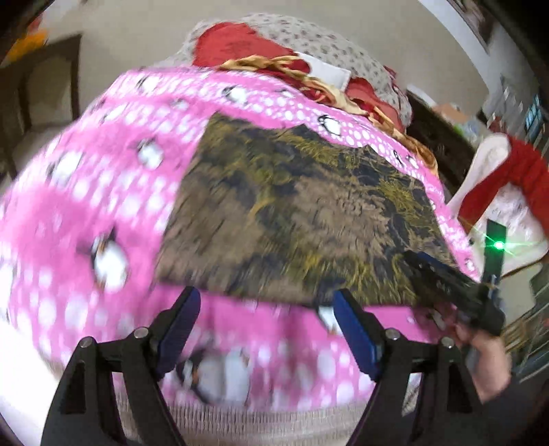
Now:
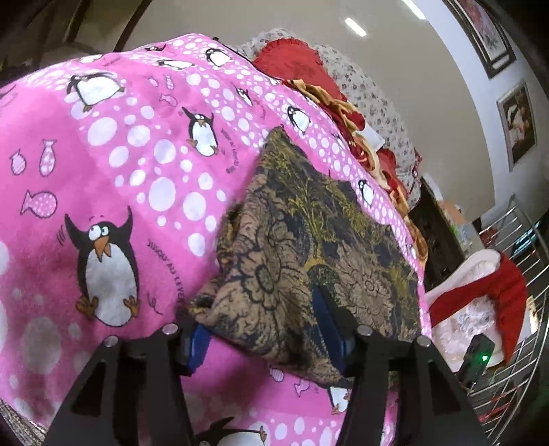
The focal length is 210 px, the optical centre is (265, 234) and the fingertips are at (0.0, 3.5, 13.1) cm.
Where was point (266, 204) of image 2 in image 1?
[198, 179]
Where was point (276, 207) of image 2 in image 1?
[210, 177]
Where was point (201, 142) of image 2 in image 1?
[149, 160]
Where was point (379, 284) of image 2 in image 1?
[362, 202]
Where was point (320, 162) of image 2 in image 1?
[270, 120]
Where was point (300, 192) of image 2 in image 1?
[239, 155]
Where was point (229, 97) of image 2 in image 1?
[164, 113]
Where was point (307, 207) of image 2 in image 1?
[247, 164]
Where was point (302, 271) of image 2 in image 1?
[248, 217]
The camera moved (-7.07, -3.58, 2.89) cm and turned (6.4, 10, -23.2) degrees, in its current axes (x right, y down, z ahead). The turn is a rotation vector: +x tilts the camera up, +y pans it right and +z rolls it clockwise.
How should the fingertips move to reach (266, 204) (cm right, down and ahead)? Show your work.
Same point in image 1: (198, 179)
Lens distortion: small
With the camera's turn undone = (198, 179) rotated by (-6.4, -10, 23.2) degrees = (183, 170)
Disparity in x = 183 − 266 = -83 px
Pixels from centre = 183 − 265 = -82 px
Depth = (focal length × move right − pixels from centre × move ahead) / disparity = (210 × (-7.07) − (-82) × 2.89) / (-83) = (-1484.7 − (-236.98)) / (-83) = -1247.72 / (-83) = 15.0 cm
Right of the camera = (x − centre x) × depth / focal length = (266 − 265) × 15.0 / 210 = 0.1 cm
Down from the camera = (y − centre y) × depth / focal length = (204 − 234) × 15.0 / 210 = -2.1 cm
From the fingertips = (right, down, depth) − fingertips = (0.1, -2.1, 15.0) − (0.0, 3.5, 13.1) = (0.1, -5.6, 1.9) cm
Between the fingers? no
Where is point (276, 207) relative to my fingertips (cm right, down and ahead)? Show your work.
Same point in image 1: (210, 177)
Lens distortion: small
With the camera's turn undone = (210, 177) rotated by (-6.4, -10, 23.2) degrees = (195, 174)
Disparity in x = 195 − 276 = -81 px
Pixels from centre = 195 − 265 = -70 px
Depth = (focal length × move right − pixels from centre × move ahead) / disparity = (210 × (-7.07) − (-70) × 2.89) / (-81) = (-1484.7 − (-202.3)) / (-81) = -1282.4 / (-81) = 15.8 cm
Right of the camera = (x − centre x) × depth / focal length = (276 − 265) × 15.8 / 210 = 0.8 cm
Down from the camera = (y − centre y) × depth / focal length = (207 − 234) × 15.8 / 210 = -2.0 cm
From the fingertips = (right, down, depth) − fingertips = (0.8, -2.0, 15.8) − (0.0, 3.5, 13.1) = (0.8, -5.5, 2.7) cm
Between the fingers? no
